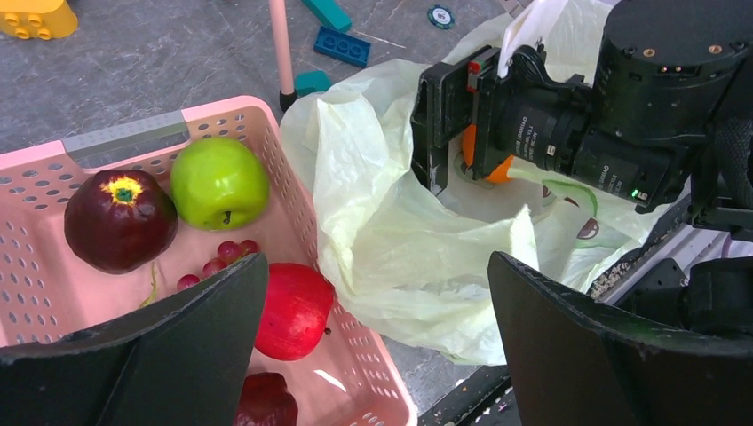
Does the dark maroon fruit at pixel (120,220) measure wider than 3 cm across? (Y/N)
Y
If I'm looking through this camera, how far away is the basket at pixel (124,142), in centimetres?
I'd estimate 28.0 cm.
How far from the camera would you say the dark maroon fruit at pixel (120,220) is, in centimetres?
The camera is 26.3 cm from the dark maroon fruit at pixel (120,220).
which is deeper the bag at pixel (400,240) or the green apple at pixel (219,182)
Probably the green apple.
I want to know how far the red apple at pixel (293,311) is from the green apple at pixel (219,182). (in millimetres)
Around 113 mm.
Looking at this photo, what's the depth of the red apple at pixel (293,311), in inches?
Its depth is about 11.1 in.
